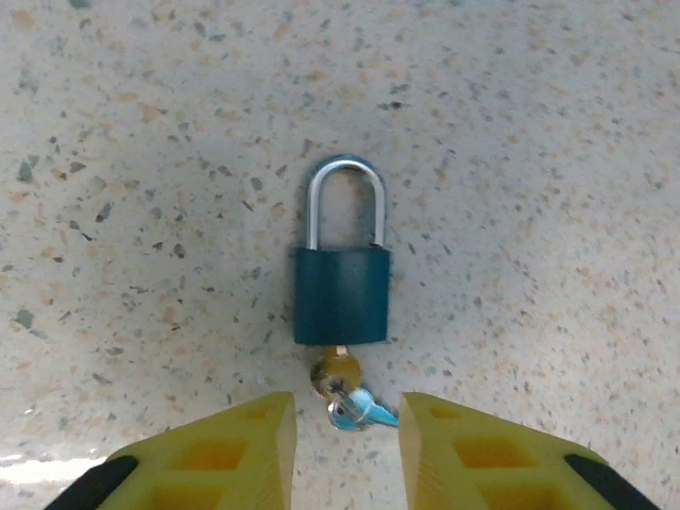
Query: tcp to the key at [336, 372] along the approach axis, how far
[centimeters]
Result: Roughly 1.9 cm.
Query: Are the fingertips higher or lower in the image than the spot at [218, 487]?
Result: In the image, the fingertips appear higher than the spot at [218, 487].
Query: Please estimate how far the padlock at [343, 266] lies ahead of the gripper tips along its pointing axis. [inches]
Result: About 0.9 in, forward only.
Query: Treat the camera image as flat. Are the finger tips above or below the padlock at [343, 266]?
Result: The finger tips appear below the padlock at [343, 266] in the camera image.
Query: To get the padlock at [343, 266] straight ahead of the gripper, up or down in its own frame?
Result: You'd move up.
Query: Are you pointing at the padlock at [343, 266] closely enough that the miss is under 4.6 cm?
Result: Yes
